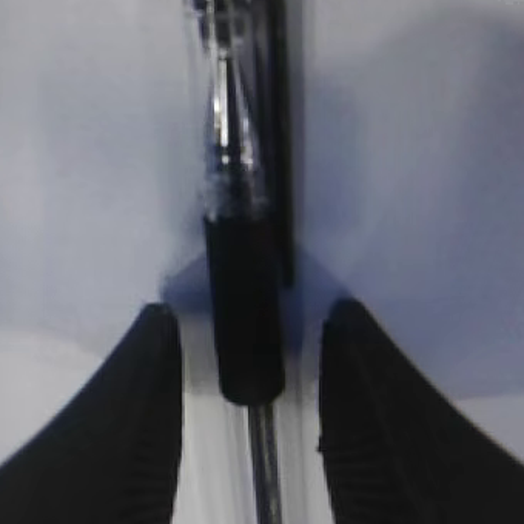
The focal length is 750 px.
(1) vertical gripper-frame offset to the pen located at (241,273)?
Solution: Up: 0.6 in
(2) Estimate the camera's range to the pen located at (241,273).
Solution: 4.2 in
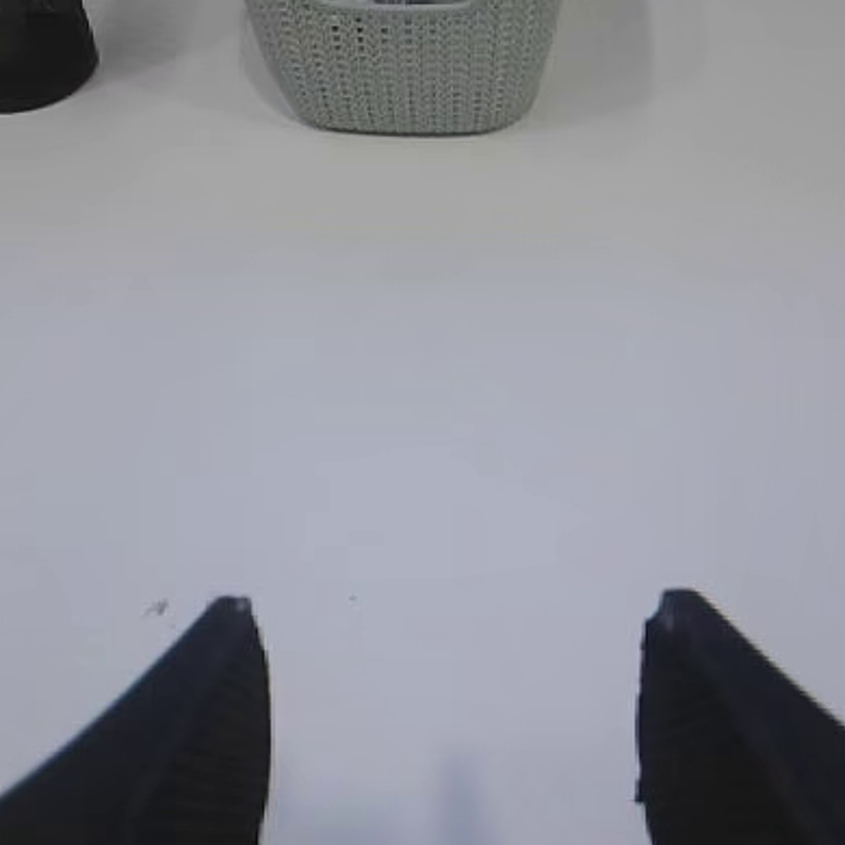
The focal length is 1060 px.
(3) vertical gripper-frame offset to the basket located at (404,20)?
Solution: Up: 1.3 in
(4) Estimate the camera's range to the basket located at (404,20).
Solution: 17.9 in
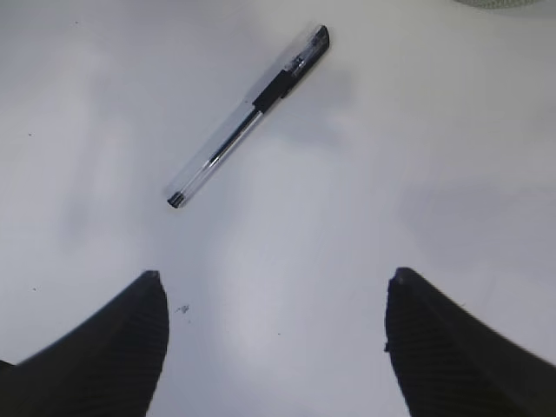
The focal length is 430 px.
(5) vertical gripper-frame offset to the pen located at (249,115)?
Solution: Up: 0.2 in
(6) Estimate the camera's range to the pen located at (249,115).
Solution: 10.7 in
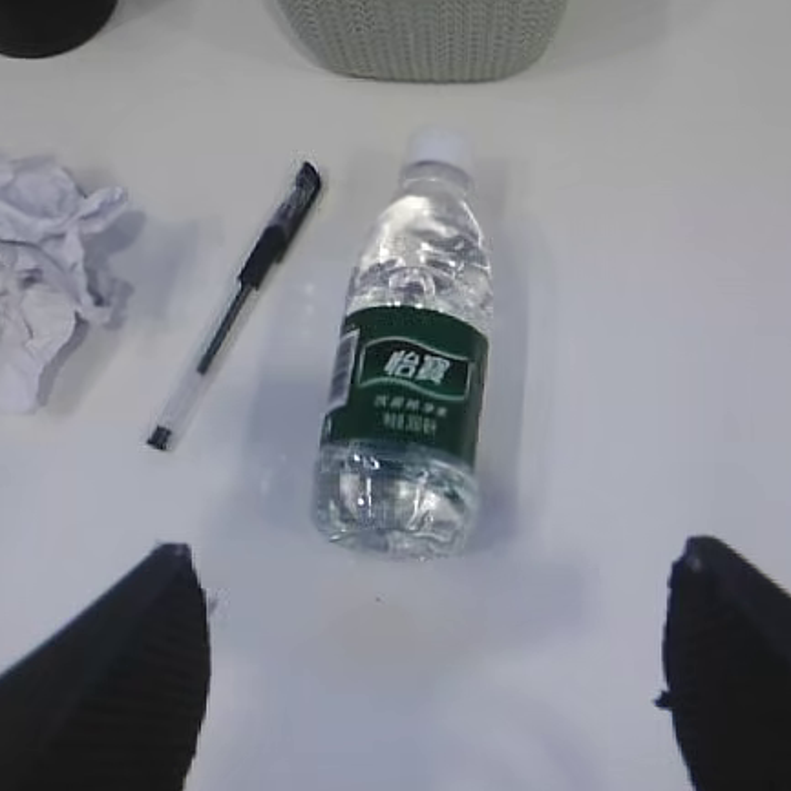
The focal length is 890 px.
(7) Estimate the camera's range to the bottle located at (408,384).
Solution: 12.8 in
